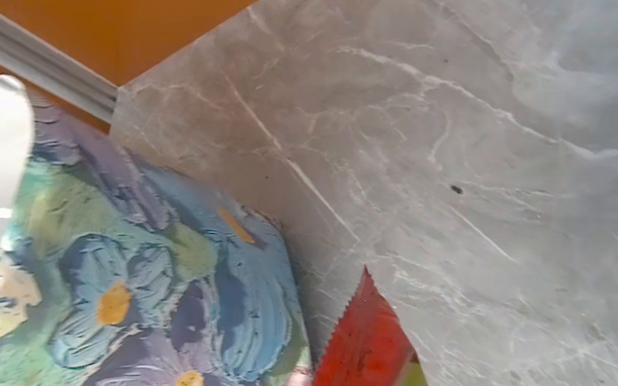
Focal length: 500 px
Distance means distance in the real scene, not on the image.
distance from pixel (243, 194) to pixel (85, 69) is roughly 17.0 inches
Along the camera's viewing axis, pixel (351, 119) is 18.4 inches out.
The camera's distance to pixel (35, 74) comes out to 30.4 inches.
